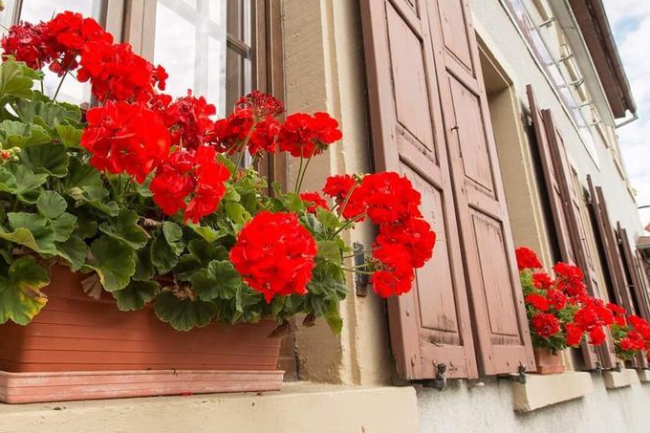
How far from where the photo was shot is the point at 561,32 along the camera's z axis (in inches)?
309

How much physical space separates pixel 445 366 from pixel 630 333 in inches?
156

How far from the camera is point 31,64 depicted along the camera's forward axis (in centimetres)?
88

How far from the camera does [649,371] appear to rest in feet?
23.5

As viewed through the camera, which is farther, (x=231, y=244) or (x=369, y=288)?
(x=369, y=288)

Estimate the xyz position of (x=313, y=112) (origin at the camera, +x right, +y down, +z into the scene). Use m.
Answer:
(-0.05, -0.33, 1.75)

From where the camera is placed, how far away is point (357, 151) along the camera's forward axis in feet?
5.95

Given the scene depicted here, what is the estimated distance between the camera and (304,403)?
1070mm

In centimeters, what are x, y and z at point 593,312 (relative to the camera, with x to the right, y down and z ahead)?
(132, 49, 300)

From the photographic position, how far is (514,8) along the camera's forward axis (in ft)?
17.4

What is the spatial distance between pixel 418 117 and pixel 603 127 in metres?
9.11

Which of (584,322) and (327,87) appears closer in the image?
(327,87)

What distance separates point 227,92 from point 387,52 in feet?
2.03

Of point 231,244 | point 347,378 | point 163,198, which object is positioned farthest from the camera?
point 347,378

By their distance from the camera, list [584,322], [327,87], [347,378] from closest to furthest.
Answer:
[347,378]
[327,87]
[584,322]

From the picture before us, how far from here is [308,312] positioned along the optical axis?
1.07 metres

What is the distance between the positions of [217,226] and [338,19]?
1229 mm

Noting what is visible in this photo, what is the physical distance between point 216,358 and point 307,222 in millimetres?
341

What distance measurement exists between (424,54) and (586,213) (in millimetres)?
4644

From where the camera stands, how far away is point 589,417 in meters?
3.81

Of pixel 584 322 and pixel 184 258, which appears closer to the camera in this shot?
pixel 184 258

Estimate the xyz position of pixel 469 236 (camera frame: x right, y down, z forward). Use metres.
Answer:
(0.56, 0.08, 2.32)

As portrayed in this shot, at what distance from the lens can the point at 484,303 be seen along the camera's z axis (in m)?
2.24
